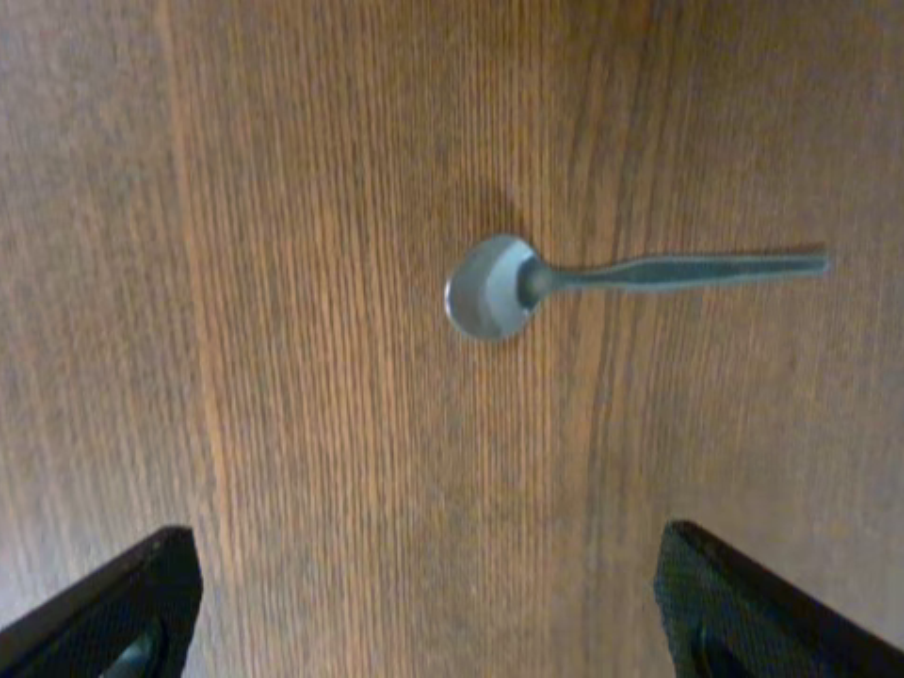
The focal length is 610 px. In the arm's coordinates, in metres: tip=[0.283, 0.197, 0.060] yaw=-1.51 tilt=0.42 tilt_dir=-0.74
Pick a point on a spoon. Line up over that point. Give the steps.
Spoon: pixel (500, 283)
Spot straight below the gripper: (346, 422)
Error right in the image ≈ 0.043 m
Error up in the image ≈ 0.036 m
Image right, in the arm's axes = (cos(yaw), sin(yaw)) = (cos(-1.51), sin(-1.51)) = (0.061, -0.998)
Image up, in the arm's axes = (-sin(yaw), cos(yaw)) = (0.998, 0.061)
Move = error right × image right + error up × image up = 0.043 × (0.061, -0.998) + 0.036 × (0.998, 0.061) = (0.039, -0.041) m
Target = tip + move = (0.283, 0.197) + (0.039, -0.041) = (0.322, 0.156) m
Distance to move = √(0.039² + (-0.041)²) = 0.057 m
Lined up before the move (within 0.02 m)? 0.057 ≥ 0.02, so no
